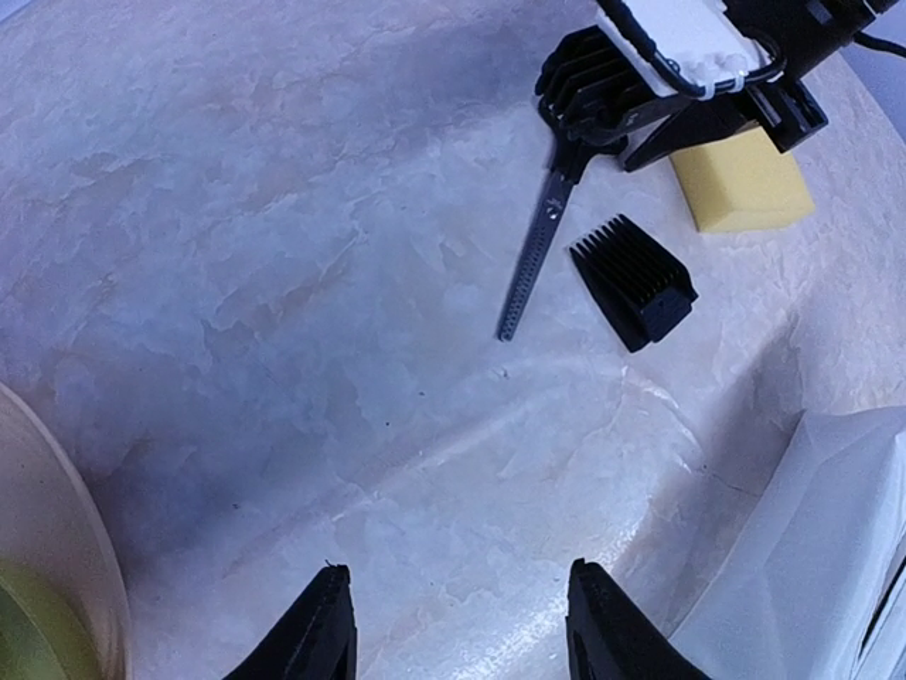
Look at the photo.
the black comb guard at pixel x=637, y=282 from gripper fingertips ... 18cm
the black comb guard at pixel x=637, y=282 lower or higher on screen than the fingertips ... higher
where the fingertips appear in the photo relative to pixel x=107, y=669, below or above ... above
